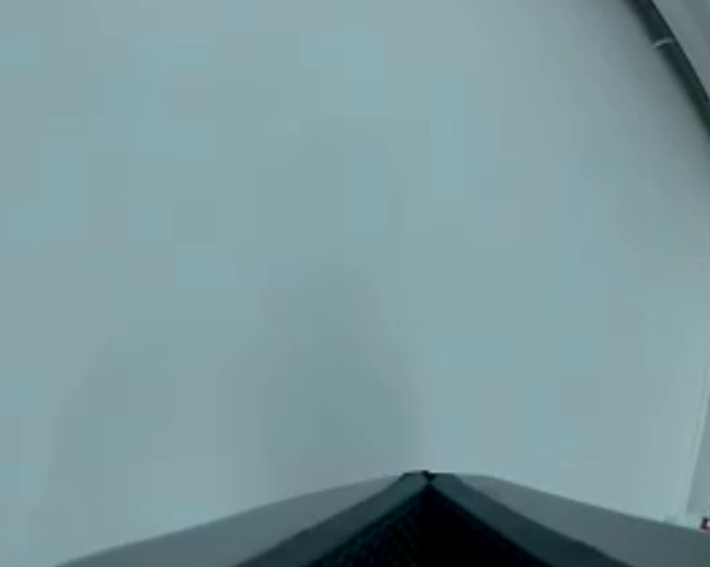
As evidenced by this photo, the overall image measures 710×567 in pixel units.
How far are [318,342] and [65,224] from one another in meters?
0.36

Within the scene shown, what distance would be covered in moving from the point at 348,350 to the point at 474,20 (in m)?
0.73

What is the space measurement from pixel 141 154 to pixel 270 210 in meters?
0.18

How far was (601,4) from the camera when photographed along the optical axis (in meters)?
1.01

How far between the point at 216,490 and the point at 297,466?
0.381 feet

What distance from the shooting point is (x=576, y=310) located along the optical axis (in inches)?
33.82

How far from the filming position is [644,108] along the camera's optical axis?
1096 millimetres

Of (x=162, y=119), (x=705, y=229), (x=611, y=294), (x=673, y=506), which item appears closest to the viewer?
(x=162, y=119)

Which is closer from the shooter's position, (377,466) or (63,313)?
(63,313)

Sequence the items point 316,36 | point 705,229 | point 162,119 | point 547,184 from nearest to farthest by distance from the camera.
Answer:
point 162,119 → point 316,36 → point 547,184 → point 705,229

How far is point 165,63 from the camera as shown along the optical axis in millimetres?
495

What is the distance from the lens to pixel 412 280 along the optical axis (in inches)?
25.93

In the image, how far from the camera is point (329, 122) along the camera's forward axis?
1.971 feet

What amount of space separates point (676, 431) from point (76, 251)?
5.719 ft

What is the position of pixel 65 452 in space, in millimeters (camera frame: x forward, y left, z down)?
(432, 354, 200)

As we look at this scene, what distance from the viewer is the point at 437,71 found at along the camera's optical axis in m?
0.69

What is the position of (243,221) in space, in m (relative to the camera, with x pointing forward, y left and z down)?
(0.544, 0.151, -0.083)

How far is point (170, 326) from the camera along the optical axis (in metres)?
0.50

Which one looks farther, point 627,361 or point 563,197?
point 627,361

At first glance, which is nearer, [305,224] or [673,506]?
[305,224]

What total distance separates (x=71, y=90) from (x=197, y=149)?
180mm

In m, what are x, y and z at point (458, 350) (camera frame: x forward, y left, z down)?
(0.694, -0.181, 0.121)

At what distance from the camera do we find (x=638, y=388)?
1003 mm
